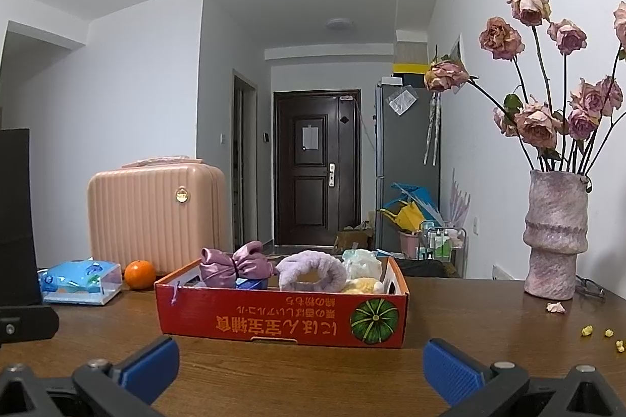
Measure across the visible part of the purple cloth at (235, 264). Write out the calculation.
True size ~ 10.1 cm
Edges: (200, 270), (268, 260)
Size in pixels = sqrt((268 - 200)**2 + (270 - 260)**2) = 69 px
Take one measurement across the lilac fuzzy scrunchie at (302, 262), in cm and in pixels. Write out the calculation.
True size ~ 9.6 cm
Edges: (276, 270), (346, 272)
Size in pixels = sqrt((346 - 276)**2 + (272 - 270)**2) = 70 px
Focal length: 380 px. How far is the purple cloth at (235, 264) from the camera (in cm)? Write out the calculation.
Distance = focal length * true size / size in pixels = 380 * 10.1 / 69 = 55.6 cm
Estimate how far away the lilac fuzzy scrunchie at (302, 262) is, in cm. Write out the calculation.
Distance = focal length * true size / size in pixels = 380 * 9.6 / 70 = 52.1 cm
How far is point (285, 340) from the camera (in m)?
0.464
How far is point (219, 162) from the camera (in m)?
3.386
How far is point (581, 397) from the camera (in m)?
0.069
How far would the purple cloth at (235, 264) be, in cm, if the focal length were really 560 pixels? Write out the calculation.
Distance = focal length * true size / size in pixels = 560 * 10.1 / 69 = 82.0 cm
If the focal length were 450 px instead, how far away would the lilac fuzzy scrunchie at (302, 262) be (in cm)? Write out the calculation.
Distance = focal length * true size / size in pixels = 450 * 9.6 / 70 = 61.7 cm
